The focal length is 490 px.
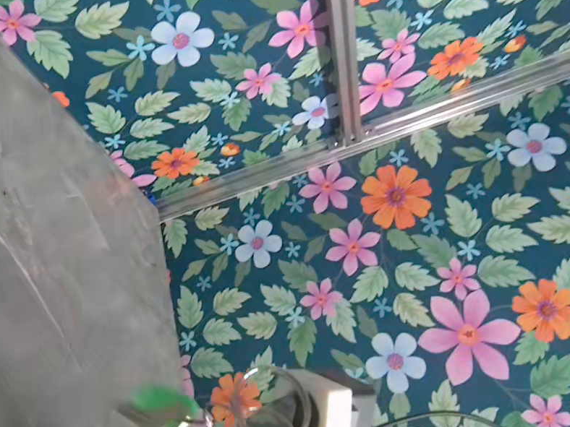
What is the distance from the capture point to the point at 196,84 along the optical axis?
0.720m

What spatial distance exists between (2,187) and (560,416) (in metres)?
0.775

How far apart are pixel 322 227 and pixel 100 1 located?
526 millimetres

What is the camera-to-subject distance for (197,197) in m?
0.948

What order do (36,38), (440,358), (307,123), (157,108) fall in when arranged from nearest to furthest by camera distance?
1. (36,38)
2. (157,108)
3. (440,358)
4. (307,123)

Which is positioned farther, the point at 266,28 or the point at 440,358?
the point at 440,358

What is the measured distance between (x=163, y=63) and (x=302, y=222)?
15.28 inches

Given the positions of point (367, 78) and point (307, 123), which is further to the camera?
point (307, 123)

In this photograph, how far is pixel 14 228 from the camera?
433 millimetres

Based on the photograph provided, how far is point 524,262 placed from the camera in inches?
32.66

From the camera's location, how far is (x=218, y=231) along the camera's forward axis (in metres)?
0.939

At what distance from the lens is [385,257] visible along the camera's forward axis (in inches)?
34.31

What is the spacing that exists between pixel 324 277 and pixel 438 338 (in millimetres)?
202

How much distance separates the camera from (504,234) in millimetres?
853

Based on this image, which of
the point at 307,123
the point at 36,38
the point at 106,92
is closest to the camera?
the point at 36,38

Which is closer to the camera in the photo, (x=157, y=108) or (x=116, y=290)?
(x=116, y=290)

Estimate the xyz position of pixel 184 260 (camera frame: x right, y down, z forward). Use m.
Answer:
(-0.201, 0.086, 0.925)

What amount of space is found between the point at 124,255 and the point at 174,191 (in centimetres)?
28.1

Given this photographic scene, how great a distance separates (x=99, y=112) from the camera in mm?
695

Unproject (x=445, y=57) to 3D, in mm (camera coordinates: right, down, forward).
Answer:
(255, -240, 840)

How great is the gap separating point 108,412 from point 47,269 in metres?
0.165

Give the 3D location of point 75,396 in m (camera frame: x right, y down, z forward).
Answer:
(-0.209, 0.169, 0.457)

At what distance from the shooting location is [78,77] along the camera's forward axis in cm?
63.0
